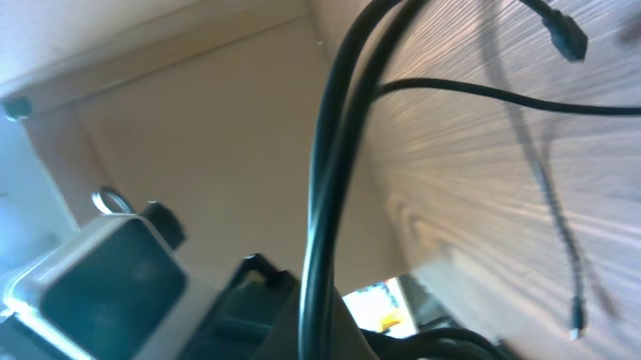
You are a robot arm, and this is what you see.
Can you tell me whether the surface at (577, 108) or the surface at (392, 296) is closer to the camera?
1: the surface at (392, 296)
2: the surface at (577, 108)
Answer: 2
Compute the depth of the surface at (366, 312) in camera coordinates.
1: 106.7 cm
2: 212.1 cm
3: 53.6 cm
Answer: 2
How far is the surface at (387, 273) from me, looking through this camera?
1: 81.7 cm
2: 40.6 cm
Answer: 1
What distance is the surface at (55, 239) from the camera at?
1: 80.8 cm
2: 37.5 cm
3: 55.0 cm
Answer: 1
